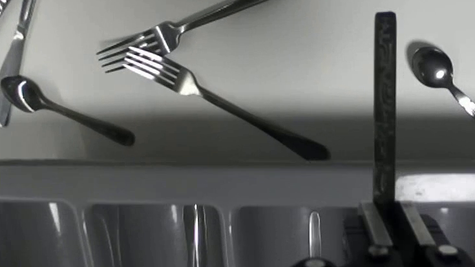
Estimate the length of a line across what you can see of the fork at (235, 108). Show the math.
Physical size: about 20.8 cm
Endpoints: (128, 53), (329, 156)
Size in pixels = sqrt((329 - 128)^2 + (156 - 53)^2) = 226 px
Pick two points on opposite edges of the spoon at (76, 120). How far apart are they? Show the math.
Physical size: about 12.9 cm
Endpoints: (0, 81), (123, 145)
Size in pixels = sqrt((123 - 0)^2 + (145 - 81)^2) = 139 px
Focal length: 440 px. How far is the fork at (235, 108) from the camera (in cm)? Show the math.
Distance = focal length * physical size / size in pixels = 440 * 20.8 / 226 = 40.5 cm
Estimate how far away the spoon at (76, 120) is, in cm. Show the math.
Distance = focal length * physical size / size in pixels = 440 * 12.9 / 139 = 40.8 cm
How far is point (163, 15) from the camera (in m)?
0.395
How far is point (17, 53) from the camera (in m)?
0.419
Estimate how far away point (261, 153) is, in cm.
42.7
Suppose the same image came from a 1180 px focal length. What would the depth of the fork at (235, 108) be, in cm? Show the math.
Distance = focal length * physical size / size in pixels = 1180 * 20.8 / 226 = 108.6 cm
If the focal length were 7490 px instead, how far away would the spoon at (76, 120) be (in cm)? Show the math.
Distance = focal length * physical size / size in pixels = 7490 * 12.9 / 139 = 695.1 cm
